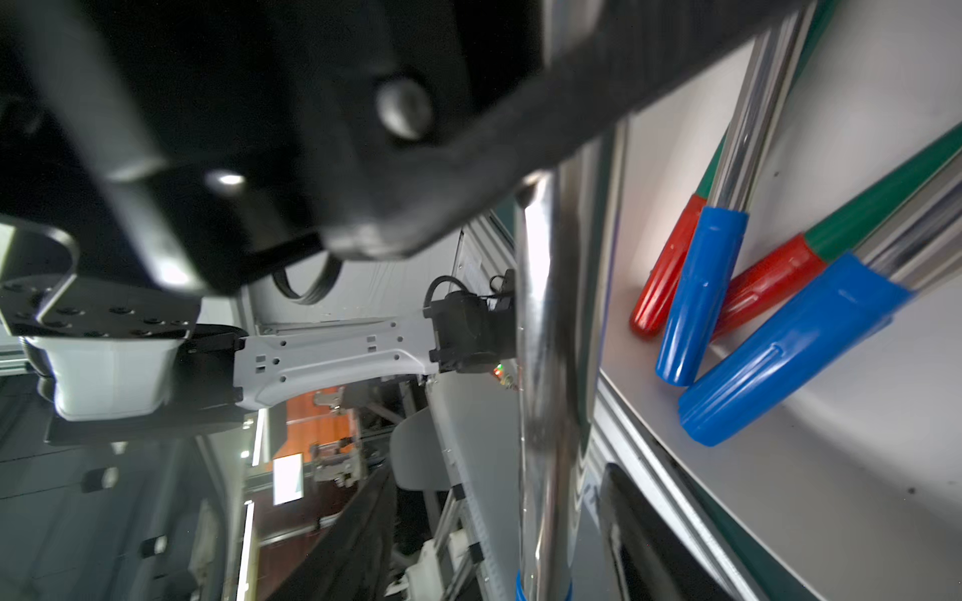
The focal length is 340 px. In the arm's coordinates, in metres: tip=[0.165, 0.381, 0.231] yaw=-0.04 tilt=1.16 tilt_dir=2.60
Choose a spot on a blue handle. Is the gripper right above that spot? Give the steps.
Blue handle: pixel (716, 243)
Spot straight below the gripper: (778, 407)
Gap right in the picture ~ -0.037 m
Gap up in the picture ~ 0.079 m
Picture right, in the arm's axes = (cos(yaw), sin(yaw)) = (cos(-0.04), sin(-0.04)) = (0.999, -0.040)
Picture up, in the arm's axes = (-sin(yaw), cos(yaw)) = (0.040, 0.999)
Move = gap right * picture right + gap up * picture up = -0.037 * (0.999, -0.040) + 0.079 * (0.040, 0.999) = (-0.034, 0.080) m
Target = tip + move = (0.165, 0.381) + (-0.034, 0.080) = (0.131, 0.461) m
Length of the move = sqrt((-0.034)**2 + 0.080**2) = 0.087 m
Lined up (within 0.02 m)? 0.087 >= 0.02, so no
